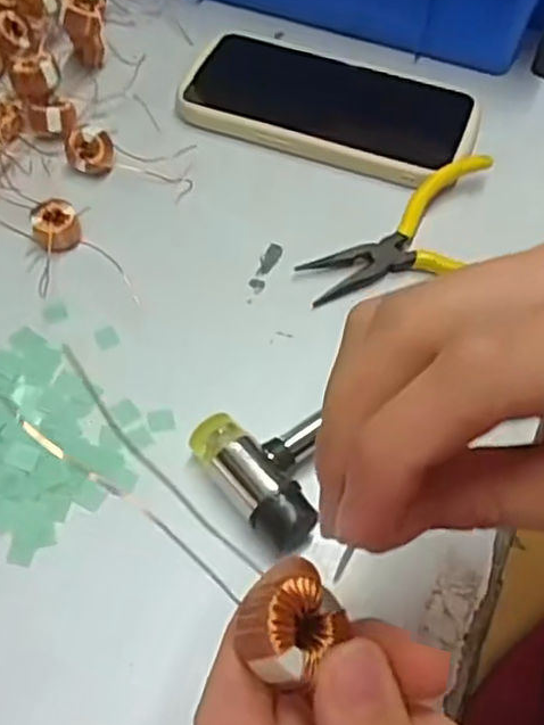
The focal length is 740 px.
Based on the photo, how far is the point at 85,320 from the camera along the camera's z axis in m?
0.350

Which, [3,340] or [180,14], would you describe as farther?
[180,14]

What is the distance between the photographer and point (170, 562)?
0.291 meters

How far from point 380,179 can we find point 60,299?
18.7 centimetres

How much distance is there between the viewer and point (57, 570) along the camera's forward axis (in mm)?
285

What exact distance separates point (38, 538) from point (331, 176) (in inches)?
9.83

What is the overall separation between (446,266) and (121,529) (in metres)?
0.202

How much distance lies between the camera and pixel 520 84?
1.564 ft

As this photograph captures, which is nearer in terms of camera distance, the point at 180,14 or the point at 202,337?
the point at 202,337

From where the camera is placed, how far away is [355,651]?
0.507ft

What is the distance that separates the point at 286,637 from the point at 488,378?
69 millimetres

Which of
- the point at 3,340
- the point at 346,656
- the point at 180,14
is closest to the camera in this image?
the point at 346,656

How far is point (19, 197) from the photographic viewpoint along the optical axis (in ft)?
1.235

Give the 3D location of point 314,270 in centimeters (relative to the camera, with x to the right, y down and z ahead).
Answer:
(2.1, -4.5, 37.4)

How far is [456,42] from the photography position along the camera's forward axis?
469 millimetres

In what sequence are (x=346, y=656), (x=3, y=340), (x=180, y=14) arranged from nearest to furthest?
(x=346, y=656), (x=3, y=340), (x=180, y=14)

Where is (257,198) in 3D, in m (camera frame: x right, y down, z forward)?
(-0.008, -0.088, 0.405)

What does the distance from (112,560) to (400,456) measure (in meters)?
0.186

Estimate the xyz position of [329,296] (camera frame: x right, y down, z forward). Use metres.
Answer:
(0.027, -0.032, 0.366)

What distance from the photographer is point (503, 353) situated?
0.438 ft

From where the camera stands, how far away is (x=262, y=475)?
0.945ft

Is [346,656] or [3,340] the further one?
[3,340]

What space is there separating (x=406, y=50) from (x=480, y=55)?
0.147ft
